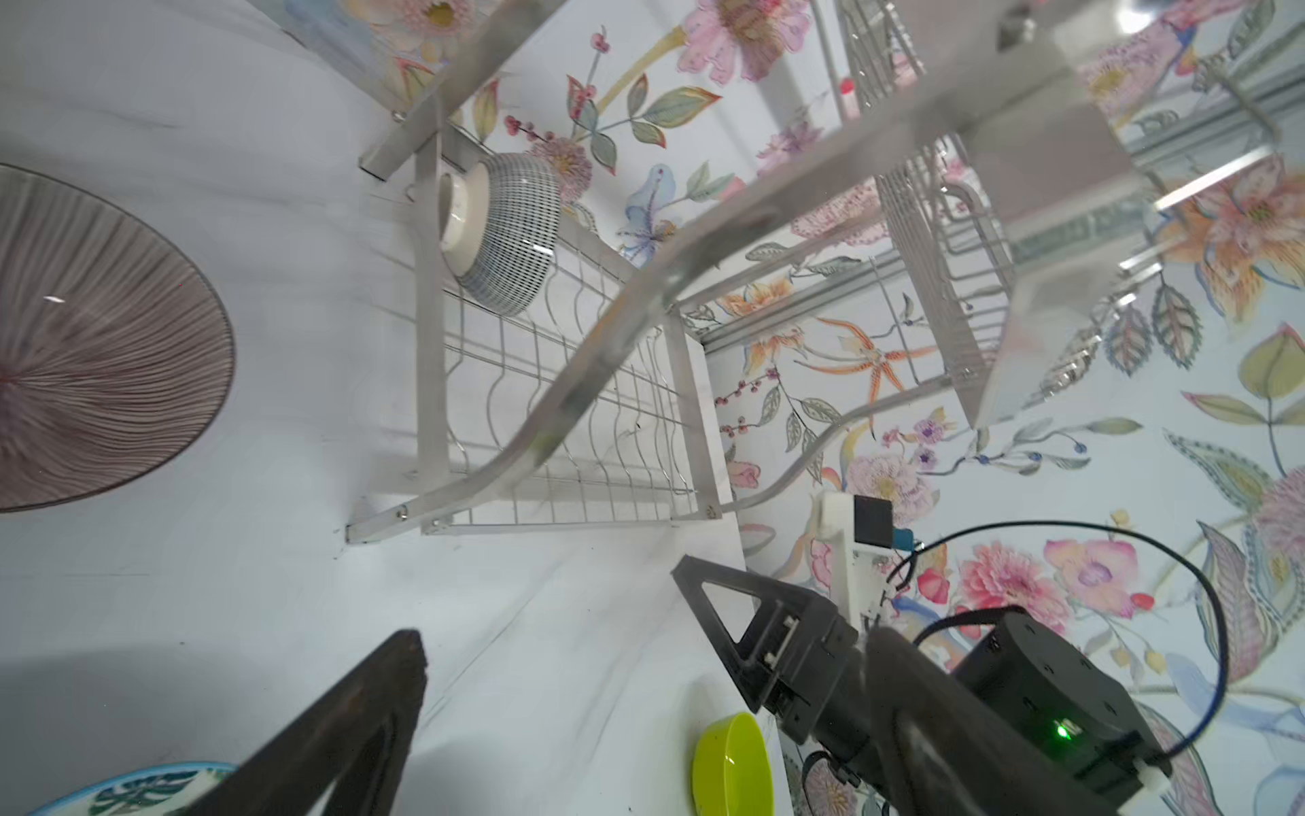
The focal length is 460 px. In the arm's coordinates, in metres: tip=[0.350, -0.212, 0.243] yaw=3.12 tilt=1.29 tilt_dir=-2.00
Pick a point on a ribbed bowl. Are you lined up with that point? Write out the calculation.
Ribbed bowl: at (115, 330)
Spot straight below the gripper: (211, 709)
Gap right in the image ~ -0.098 m
Gap up in the image ~ 0.124 m
Image right, in the arm's axes = (cos(yaw), sin(yaw)) = (cos(3.12), sin(3.12)) = (-1.000, 0.022)
Image up, in the arm's axes = (-sin(yaw), cos(yaw)) = (-0.022, -1.000)
Move = gap right * image right + gap up * image up = -0.098 * (-1.000, 0.022) + 0.124 * (-0.022, -1.000) = (0.095, -0.126) m
Target = tip + move = (0.350, -0.212) + (0.095, -0.126) = (0.445, -0.338) m
Distance to move = sqrt(0.095**2 + (-0.126)**2) = 0.158 m
Lined up (within 0.02 m)? 0.158 >= 0.02, so no
